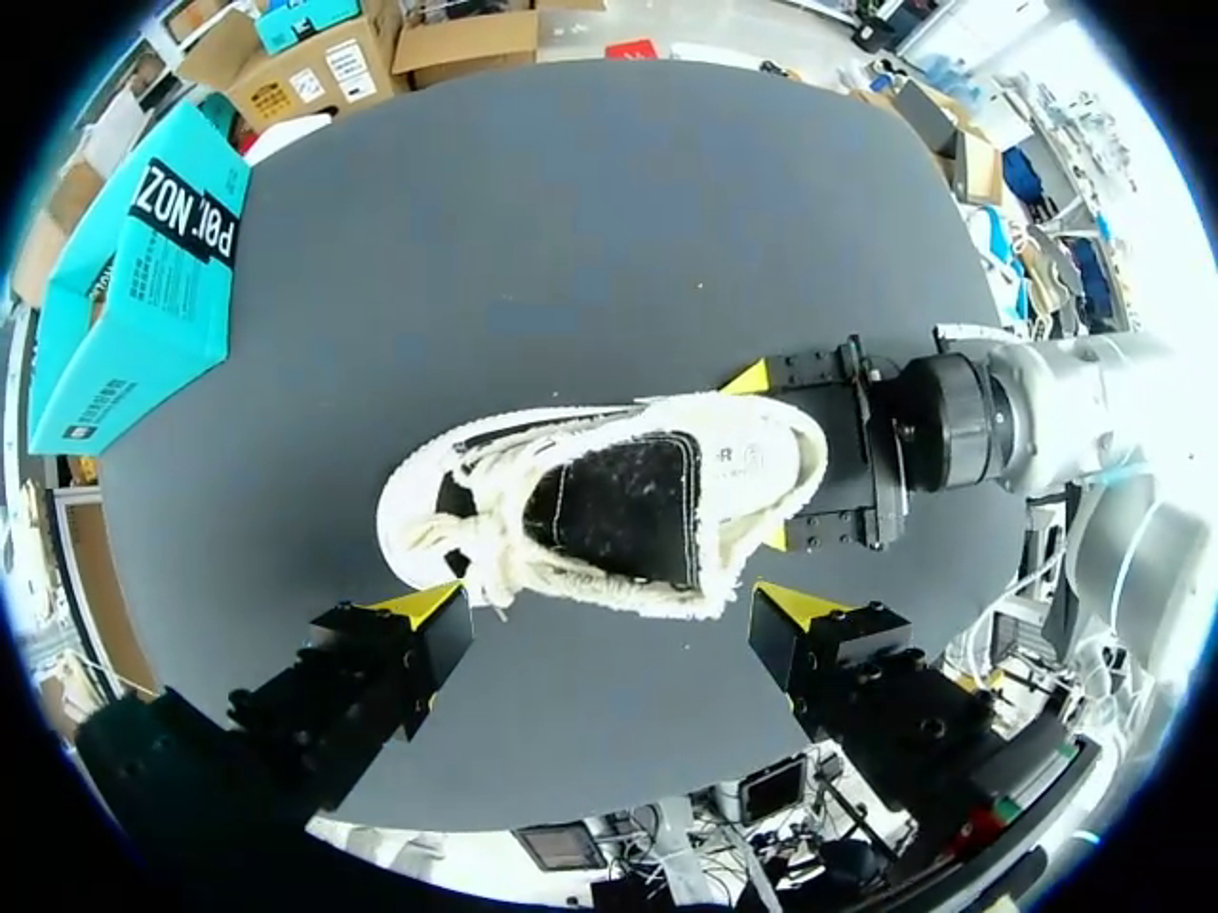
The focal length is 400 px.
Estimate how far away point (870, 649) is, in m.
0.061
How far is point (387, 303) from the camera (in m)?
0.230
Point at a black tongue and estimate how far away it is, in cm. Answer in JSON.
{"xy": [619, 505], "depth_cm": 15.2}
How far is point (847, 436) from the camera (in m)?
0.229
